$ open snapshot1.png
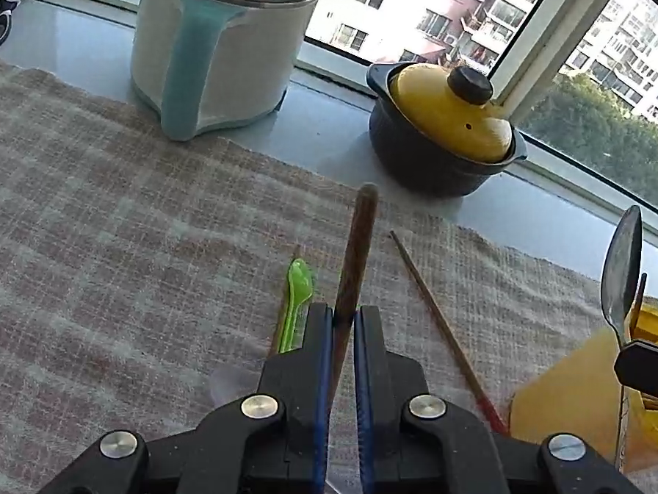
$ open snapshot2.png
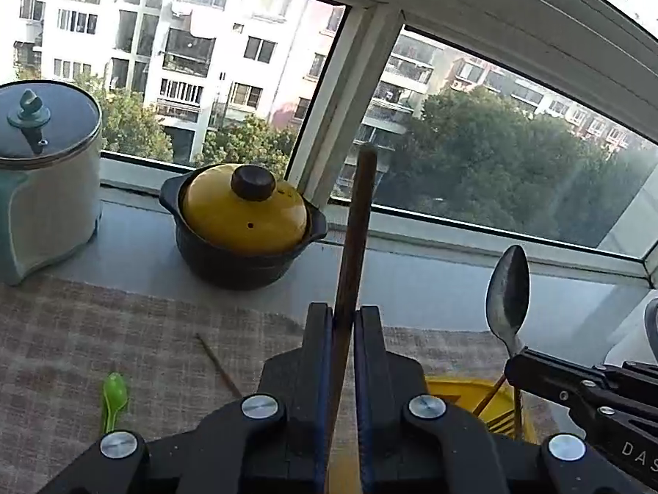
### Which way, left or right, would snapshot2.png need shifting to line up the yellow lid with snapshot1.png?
right

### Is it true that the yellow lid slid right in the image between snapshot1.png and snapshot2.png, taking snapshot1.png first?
no

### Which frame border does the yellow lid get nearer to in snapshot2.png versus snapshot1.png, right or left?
left

